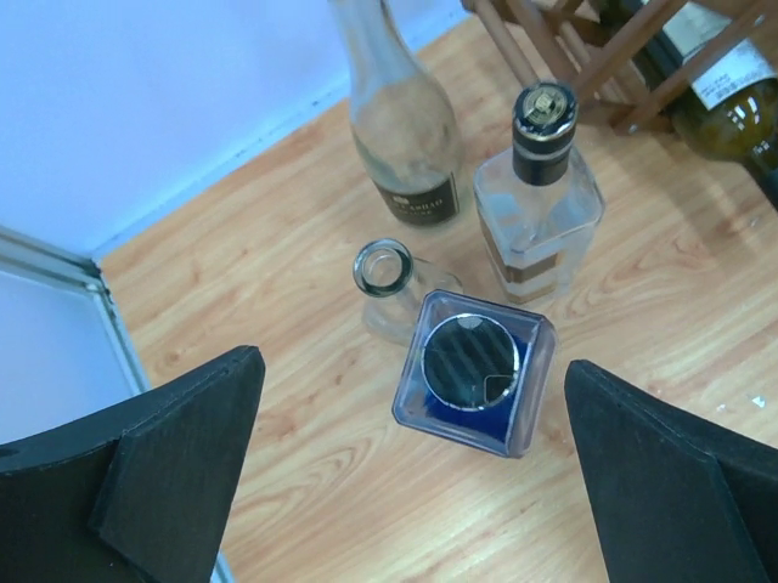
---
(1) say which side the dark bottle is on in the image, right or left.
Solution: Right
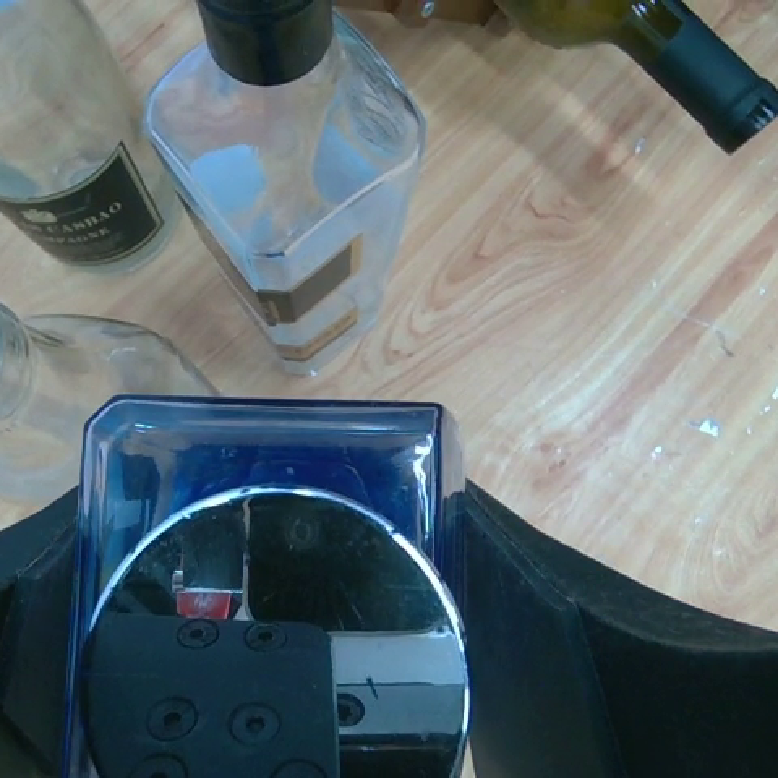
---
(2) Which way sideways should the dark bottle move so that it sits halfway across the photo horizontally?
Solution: Left
